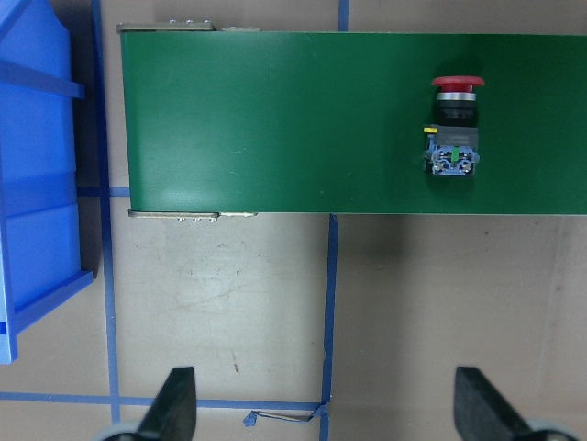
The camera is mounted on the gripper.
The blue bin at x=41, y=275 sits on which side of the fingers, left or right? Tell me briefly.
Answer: Left, judging by the image.
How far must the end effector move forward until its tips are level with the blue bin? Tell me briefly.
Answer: The blue bin: 0.217 m.
